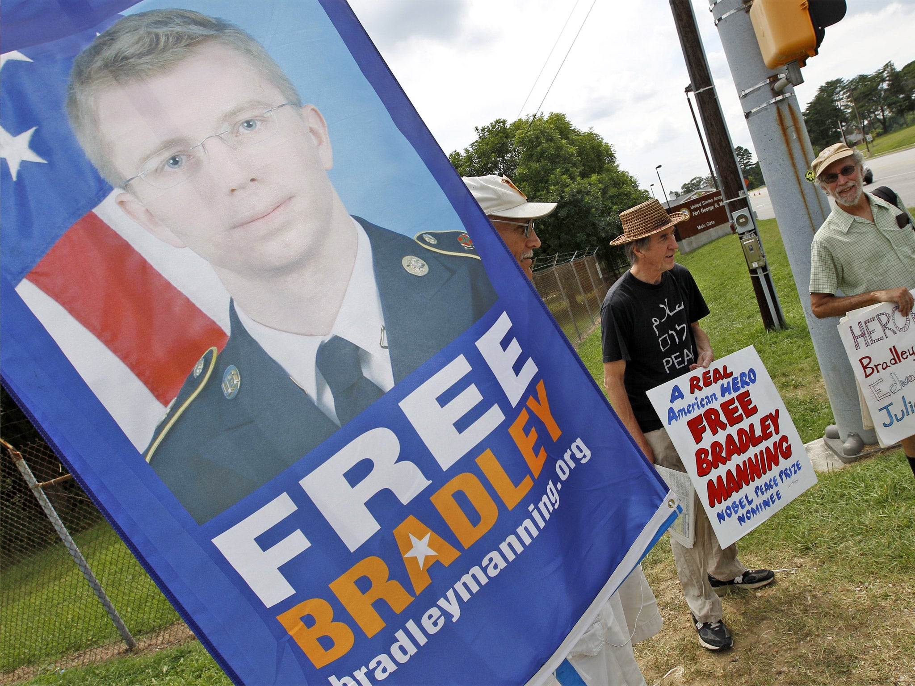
Q1. What's the end-to-end length of the straw hat at pixel x=645, y=221 in cm? Tell me briefly.
A1. Roughly 29 centimeters at its longest.

Q2. What is the direct line distance between the sneaker at pixel x=746, y=579 and the white baseball cap at pixel x=505, y=198 in cm? Answer in a sentence.
A2. They're about 188 centimeters apart.

Q3. Depth-wise, the straw hat at pixel x=645, y=221 or the white baseball cap at pixel x=505, y=198: which comes first? Tell me briefly.
A3. The white baseball cap, by the look of it.

Q4. What's your best estimate of how long the white baseball cap at pixel x=505, y=198 is in cm? Tell me briefly.
A4. About 28 centimeters, I think.

Q5. Next: overall length of the sneaker at pixel x=746, y=579. Give it in cm. Tell me briefly.
A5. Roughly 26 centimeters.

